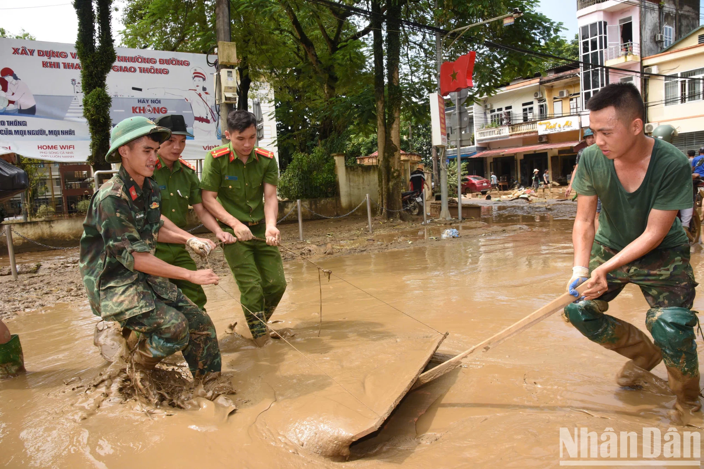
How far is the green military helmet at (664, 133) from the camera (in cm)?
633.6
